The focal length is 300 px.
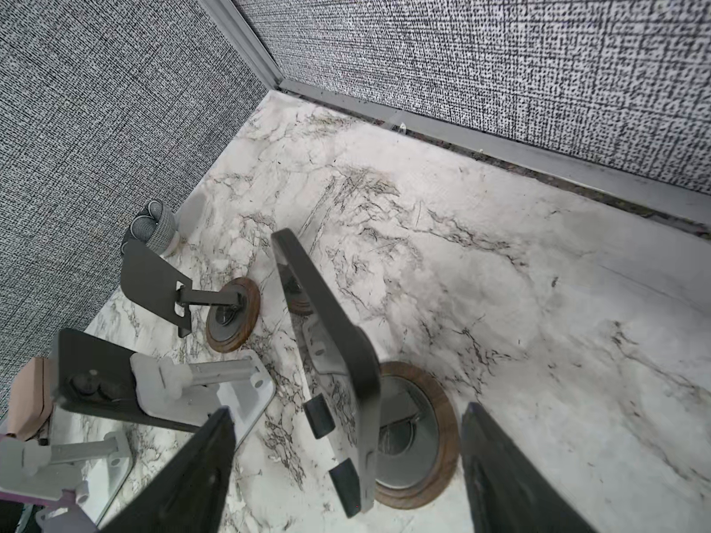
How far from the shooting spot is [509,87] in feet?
0.896

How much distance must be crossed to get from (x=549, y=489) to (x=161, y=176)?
0.746 m

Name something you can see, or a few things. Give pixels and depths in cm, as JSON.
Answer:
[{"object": "white bracket", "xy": [32, 466], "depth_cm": 30.1}]

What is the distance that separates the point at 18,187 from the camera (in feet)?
1.577

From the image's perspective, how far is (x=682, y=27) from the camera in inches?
6.78

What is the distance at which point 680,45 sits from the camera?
0.178 m

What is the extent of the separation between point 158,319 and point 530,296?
0.514 m

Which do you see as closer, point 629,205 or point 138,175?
point 629,205

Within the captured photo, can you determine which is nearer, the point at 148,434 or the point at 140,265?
the point at 140,265

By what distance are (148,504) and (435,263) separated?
253 millimetres

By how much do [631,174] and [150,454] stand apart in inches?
22.22

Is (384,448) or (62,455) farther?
(62,455)

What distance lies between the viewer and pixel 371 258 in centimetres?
31.6

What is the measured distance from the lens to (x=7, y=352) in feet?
1.923

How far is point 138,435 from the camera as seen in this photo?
385 millimetres

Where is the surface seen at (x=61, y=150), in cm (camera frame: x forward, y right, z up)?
(49.3, -53.0, 19.6)

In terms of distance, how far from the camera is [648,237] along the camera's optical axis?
21.5cm

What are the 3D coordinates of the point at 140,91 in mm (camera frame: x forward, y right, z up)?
(523, -405, 309)
